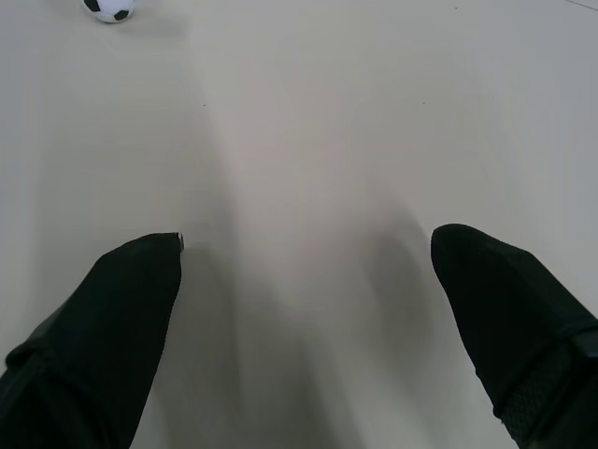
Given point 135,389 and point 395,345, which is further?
point 395,345

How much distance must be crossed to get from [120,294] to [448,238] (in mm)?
74

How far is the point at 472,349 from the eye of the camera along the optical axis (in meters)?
0.08

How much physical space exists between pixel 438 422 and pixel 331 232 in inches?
2.20

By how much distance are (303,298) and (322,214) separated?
0.03 m

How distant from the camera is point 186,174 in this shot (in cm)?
11.1

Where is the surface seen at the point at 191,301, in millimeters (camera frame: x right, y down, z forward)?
(-27, 20, 96)

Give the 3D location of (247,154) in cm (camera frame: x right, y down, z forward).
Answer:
(-1.5, -2.2, 11.7)

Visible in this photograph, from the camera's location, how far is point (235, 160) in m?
0.12

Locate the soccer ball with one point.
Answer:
(110, 8)

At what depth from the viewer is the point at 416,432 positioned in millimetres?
88

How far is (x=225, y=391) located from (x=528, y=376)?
63mm

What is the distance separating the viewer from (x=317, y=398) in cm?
9.0

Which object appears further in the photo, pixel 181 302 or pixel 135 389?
pixel 181 302

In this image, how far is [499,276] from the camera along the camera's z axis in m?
0.07

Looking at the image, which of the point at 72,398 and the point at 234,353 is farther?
the point at 234,353

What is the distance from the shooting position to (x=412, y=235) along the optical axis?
11.3 cm

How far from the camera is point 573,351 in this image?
5.6 centimetres
